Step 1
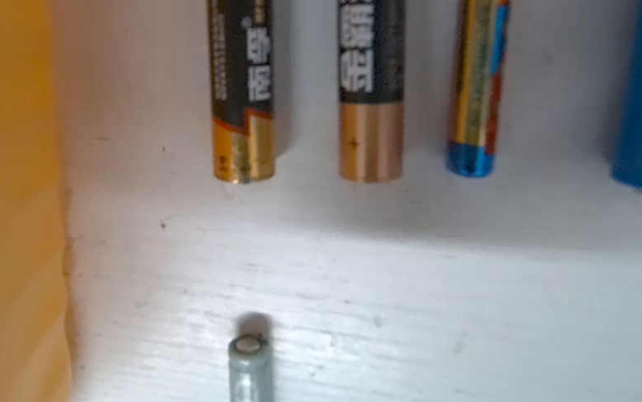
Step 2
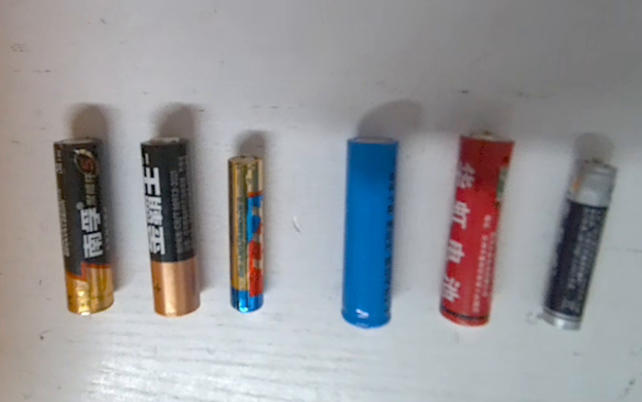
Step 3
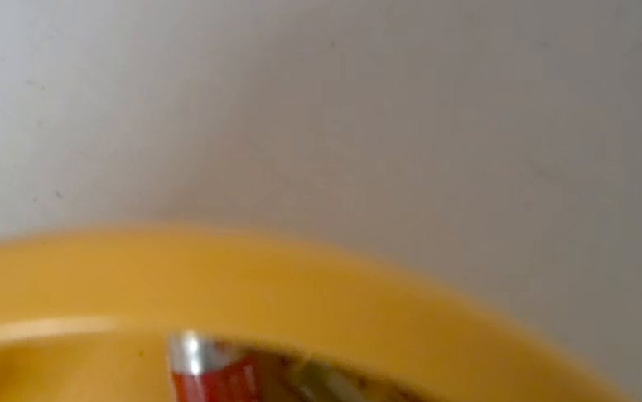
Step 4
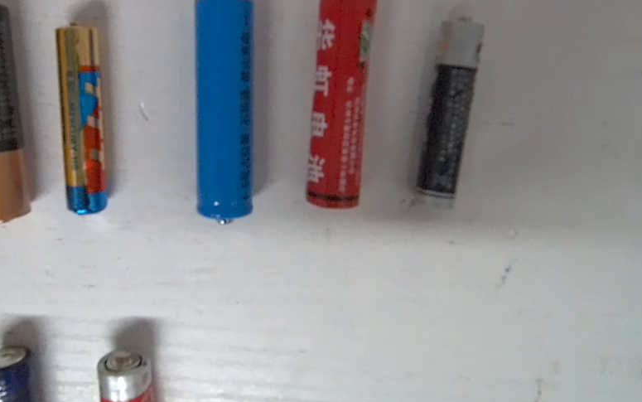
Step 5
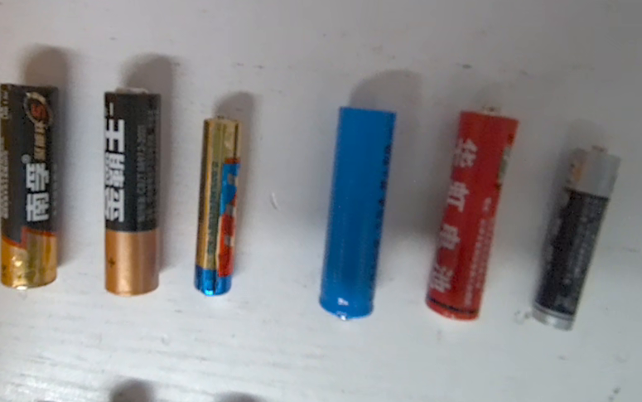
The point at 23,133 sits 12.6 centimeters from the camera.
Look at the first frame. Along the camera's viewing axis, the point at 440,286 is 13.8 centimeters out.
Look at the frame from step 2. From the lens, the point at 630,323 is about 16.8 centimeters away.
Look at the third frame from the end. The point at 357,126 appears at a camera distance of 9.4 centimeters.
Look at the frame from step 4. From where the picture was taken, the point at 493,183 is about 15.0 centimeters away.
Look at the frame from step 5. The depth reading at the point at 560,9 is 14.3 centimeters.
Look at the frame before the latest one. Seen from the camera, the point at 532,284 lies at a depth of 15.7 centimeters.
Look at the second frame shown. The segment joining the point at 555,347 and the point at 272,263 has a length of 8.3 centimeters.
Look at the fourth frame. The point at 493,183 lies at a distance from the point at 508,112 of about 1.7 centimeters.
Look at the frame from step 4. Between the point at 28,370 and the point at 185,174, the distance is 6.3 centimeters.
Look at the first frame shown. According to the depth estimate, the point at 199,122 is 12.6 centimeters from the camera.
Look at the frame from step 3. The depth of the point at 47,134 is 8.7 centimeters.
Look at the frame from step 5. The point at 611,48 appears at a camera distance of 14.6 centimeters.
